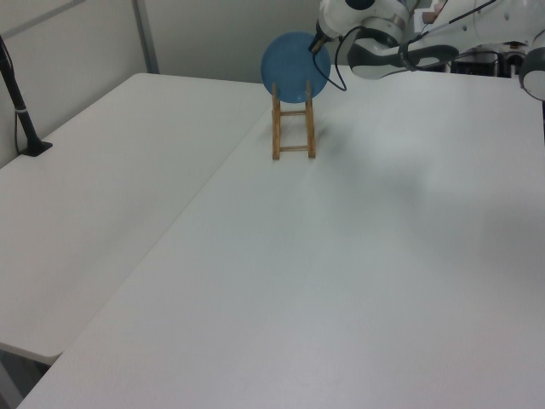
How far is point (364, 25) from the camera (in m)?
1.142
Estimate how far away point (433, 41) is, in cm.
100.2
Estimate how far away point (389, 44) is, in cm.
112.6
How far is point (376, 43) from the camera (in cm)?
111.9
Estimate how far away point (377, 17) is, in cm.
111.4
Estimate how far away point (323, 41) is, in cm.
130.4
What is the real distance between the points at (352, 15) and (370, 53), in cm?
8.7
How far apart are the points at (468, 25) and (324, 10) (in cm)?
36.4
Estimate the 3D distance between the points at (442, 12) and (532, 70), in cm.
21.1
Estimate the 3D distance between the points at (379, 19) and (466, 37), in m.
0.219
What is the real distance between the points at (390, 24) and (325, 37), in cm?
19.9
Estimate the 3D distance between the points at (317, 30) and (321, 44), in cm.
4.4
